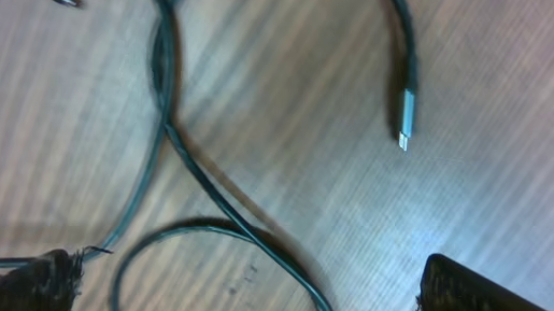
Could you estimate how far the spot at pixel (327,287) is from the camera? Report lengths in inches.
7.7 inches
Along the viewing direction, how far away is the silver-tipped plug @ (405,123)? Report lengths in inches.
6.8 inches
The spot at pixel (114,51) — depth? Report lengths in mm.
158 millimeters
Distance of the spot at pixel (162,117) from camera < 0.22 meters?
yes
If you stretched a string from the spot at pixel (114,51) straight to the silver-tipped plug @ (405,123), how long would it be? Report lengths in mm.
144 millimeters
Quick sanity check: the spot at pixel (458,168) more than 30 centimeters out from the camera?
no
